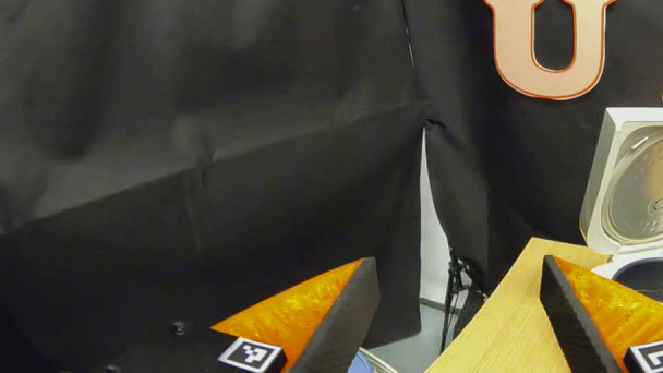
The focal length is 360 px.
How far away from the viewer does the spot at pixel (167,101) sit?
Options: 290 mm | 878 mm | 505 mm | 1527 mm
505 mm
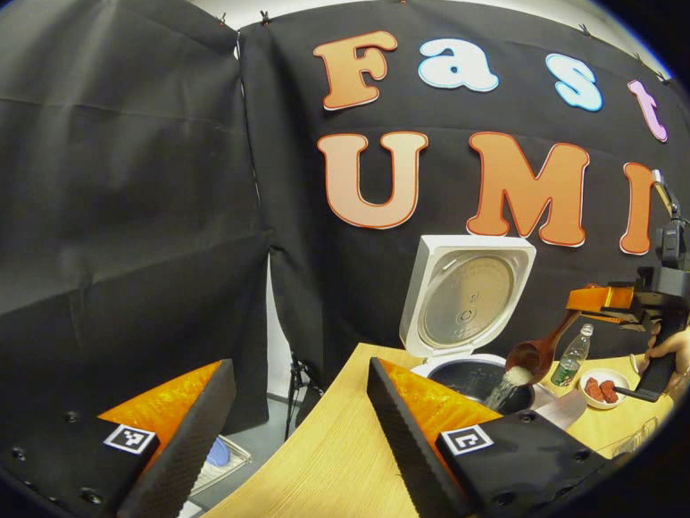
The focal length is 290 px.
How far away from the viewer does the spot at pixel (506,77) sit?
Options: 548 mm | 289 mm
548 mm
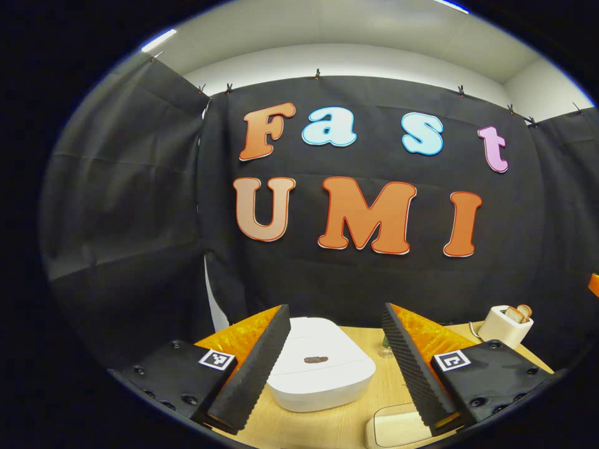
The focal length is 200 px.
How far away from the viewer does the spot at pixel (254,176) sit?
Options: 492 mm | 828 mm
828 mm
